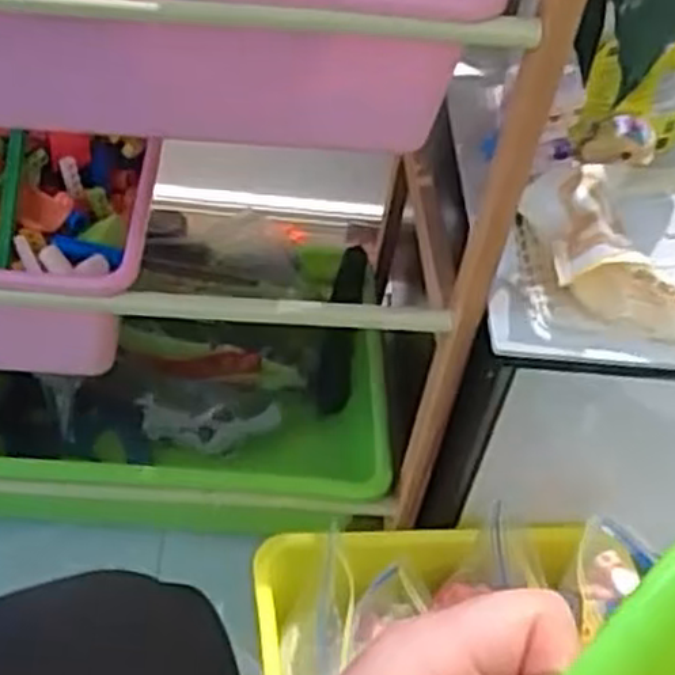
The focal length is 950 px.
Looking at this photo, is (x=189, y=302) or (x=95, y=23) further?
(x=189, y=302)

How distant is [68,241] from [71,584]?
0.351m

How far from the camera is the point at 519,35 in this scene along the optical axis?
486 mm

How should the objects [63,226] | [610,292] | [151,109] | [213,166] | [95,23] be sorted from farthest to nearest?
[213,166]
[63,226]
[610,292]
[151,109]
[95,23]

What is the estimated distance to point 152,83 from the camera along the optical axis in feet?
1.653

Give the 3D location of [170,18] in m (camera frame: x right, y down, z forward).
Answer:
(-0.086, -0.164, 0.468)

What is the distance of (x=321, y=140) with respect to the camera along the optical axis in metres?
0.539

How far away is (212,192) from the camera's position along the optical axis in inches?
40.58

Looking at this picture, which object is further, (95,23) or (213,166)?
(213,166)

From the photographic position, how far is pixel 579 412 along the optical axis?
0.787 meters

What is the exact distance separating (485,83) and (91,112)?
0.431 metres

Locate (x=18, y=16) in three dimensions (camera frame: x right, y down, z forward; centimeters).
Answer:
(-16.4, -16.5, 46.2)

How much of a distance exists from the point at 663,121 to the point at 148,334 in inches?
19.18

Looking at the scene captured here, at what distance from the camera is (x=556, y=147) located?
694mm

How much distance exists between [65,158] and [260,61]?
28.1cm

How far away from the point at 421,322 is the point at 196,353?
330mm

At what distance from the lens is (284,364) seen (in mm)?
923

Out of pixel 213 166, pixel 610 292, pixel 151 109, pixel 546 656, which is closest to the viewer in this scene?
pixel 546 656

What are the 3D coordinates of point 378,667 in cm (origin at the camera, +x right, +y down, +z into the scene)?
(0.9, 8.3, 25.2)

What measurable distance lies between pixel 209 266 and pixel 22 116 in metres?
0.376

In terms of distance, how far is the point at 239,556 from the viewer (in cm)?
85.2

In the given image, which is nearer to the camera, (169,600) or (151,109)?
(169,600)

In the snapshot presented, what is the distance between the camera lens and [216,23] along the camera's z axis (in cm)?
47.3
